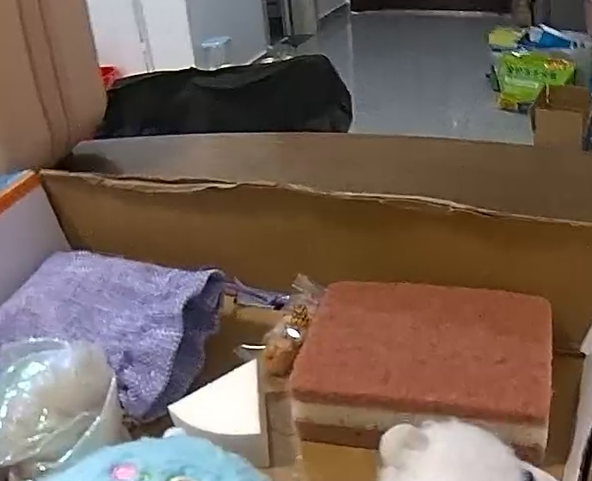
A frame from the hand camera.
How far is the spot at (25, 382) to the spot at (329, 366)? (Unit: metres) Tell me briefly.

The Euclidean distance from the spot at (25, 382) to the spot at (329, 366) measures 0.12 metres.

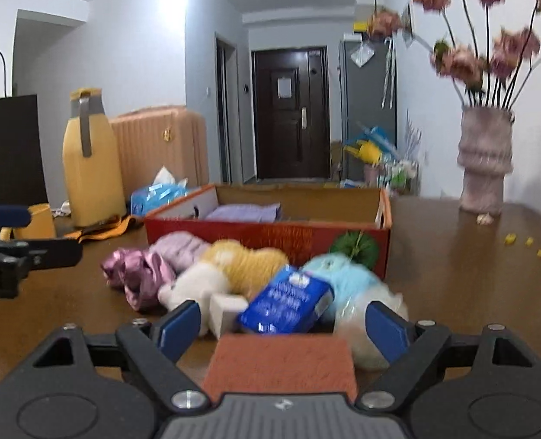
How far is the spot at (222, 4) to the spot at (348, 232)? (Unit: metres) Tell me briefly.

The Euclidean distance from the spot at (222, 4) to the spot at (348, 232) measures 4.21 metres.

